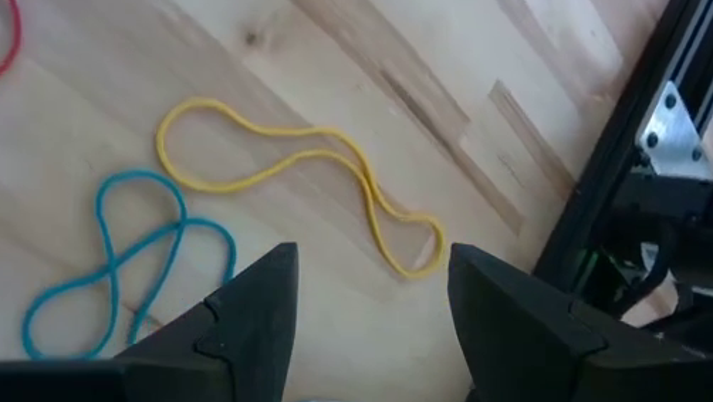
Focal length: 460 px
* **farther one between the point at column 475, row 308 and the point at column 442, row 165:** The point at column 442, row 165
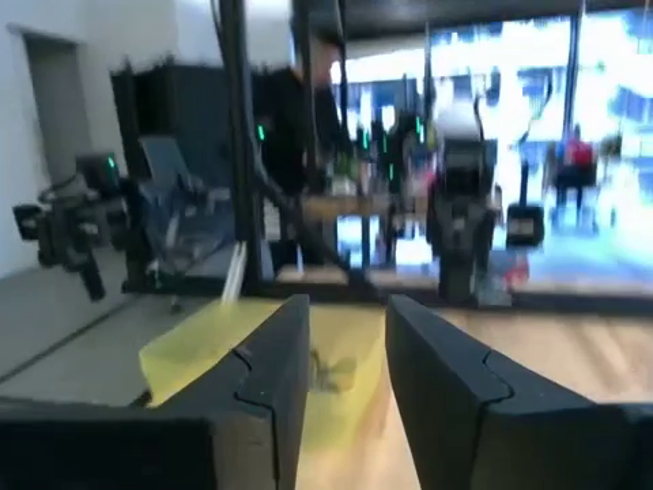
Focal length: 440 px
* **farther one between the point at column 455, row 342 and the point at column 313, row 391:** The point at column 313, row 391
